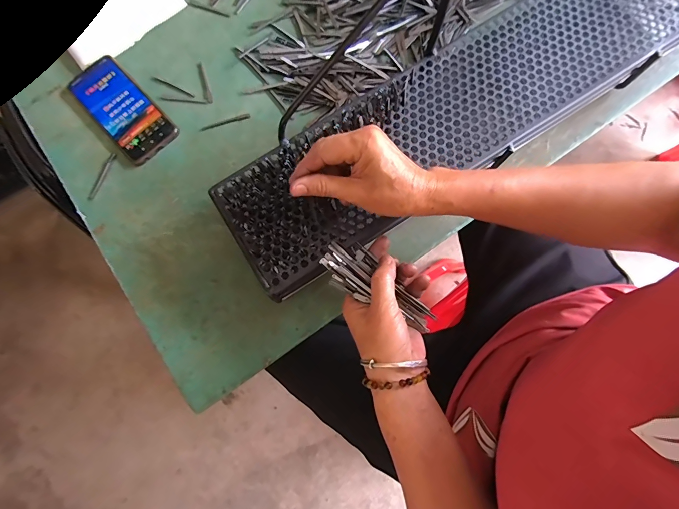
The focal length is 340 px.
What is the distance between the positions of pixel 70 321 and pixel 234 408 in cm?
54.4

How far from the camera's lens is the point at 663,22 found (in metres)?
0.405

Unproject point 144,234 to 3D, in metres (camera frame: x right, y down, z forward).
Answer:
(-0.250, -0.025, 0.438)

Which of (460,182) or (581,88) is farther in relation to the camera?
(581,88)

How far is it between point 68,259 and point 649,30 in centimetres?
140.4

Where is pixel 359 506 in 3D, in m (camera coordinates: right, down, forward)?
(0.055, 0.677, 0.918)

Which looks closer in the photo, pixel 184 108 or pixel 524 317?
pixel 524 317

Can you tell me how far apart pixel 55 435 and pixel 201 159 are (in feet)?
3.346

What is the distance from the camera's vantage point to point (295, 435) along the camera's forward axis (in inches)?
37.89

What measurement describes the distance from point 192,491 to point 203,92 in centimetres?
101.7

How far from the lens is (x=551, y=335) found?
339 mm

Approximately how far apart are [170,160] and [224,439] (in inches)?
32.60

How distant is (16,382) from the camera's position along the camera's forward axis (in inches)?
38.38

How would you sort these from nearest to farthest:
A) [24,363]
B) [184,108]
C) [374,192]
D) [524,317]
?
[374,192] < [524,317] < [184,108] < [24,363]

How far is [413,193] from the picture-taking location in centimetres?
29.4

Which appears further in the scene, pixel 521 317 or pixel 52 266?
pixel 52 266

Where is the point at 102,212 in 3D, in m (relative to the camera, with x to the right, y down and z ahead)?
(-0.309, -0.055, 0.446)

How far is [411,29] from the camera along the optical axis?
1.572 feet

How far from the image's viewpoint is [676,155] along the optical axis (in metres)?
1.029

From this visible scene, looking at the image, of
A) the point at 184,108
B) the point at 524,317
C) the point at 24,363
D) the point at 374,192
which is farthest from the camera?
the point at 24,363

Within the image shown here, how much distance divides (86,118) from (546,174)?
57.2 centimetres

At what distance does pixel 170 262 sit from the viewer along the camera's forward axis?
43.0cm

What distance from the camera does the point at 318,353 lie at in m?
0.517
